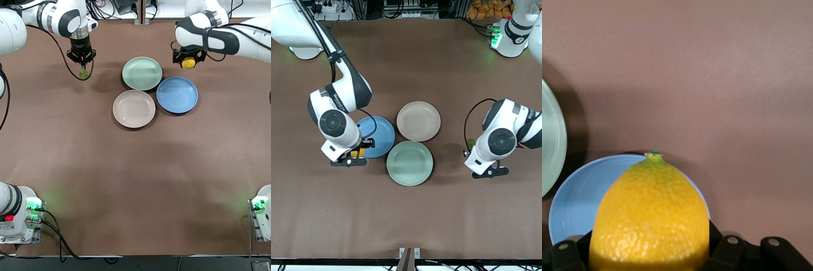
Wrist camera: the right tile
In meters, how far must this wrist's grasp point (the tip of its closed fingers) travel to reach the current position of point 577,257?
0.078

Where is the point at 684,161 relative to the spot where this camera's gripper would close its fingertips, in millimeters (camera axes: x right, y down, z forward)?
(23, -28, 113)

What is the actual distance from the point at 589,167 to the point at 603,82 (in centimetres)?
10.0

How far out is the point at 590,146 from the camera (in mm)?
266

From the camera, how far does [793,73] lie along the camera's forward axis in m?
0.257

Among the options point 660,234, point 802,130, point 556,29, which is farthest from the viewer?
point 802,130

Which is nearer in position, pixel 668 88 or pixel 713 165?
pixel 668 88

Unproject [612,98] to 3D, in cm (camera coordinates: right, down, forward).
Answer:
(-7.6, -4.3, 25.4)

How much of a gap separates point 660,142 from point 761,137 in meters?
0.126

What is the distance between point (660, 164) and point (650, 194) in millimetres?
23

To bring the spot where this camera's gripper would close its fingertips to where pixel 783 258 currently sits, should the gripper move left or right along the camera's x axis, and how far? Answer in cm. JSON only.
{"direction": "right", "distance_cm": 6.1}

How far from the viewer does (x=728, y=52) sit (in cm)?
24.8

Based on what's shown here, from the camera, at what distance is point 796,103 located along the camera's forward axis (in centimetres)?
26.6

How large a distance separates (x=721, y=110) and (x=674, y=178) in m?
0.171

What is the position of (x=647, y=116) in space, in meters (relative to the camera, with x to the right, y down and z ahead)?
(-0.036, -0.023, 0.260)

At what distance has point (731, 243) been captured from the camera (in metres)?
0.109

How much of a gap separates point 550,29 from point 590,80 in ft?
0.219

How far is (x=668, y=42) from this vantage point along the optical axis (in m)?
0.243

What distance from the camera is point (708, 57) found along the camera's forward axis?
24.9 cm

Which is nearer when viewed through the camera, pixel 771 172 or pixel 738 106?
pixel 738 106

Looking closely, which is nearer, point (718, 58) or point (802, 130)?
point (718, 58)

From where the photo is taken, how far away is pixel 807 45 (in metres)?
0.251

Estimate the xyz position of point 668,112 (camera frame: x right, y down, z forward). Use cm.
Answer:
(-1.1, -2.8, 26.1)

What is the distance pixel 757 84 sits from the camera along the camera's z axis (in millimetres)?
258

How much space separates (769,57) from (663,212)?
0.230m

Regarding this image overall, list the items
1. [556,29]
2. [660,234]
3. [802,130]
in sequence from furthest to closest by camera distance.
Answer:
[802,130] → [556,29] → [660,234]

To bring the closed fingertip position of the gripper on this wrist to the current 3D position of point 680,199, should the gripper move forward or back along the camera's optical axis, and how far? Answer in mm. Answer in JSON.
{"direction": "back", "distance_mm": 63}
